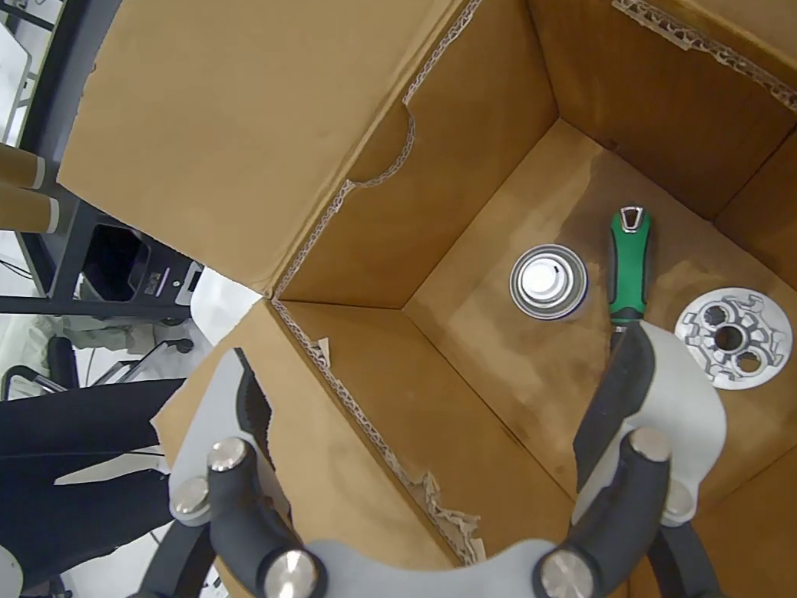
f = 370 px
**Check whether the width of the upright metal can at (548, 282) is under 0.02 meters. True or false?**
False

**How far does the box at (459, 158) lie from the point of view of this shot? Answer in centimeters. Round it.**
25

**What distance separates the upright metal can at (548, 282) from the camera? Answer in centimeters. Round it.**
20

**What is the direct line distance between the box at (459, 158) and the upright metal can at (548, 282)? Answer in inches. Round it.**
5

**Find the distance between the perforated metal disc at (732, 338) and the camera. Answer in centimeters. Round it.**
20

